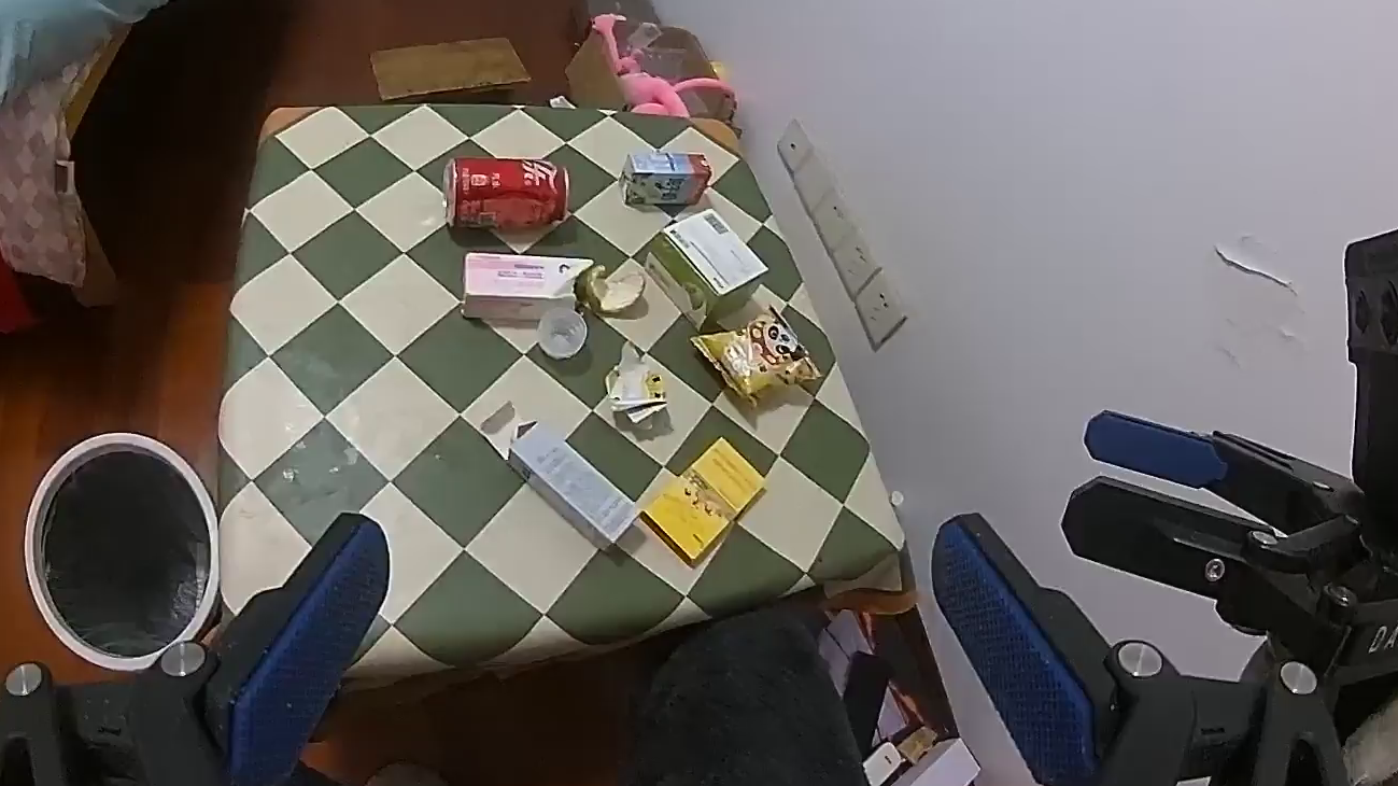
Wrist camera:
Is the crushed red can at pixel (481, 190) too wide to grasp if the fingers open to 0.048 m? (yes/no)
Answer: yes
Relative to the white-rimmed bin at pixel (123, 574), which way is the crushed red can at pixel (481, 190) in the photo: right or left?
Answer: right
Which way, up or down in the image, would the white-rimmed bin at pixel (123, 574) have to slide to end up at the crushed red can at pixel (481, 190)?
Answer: up
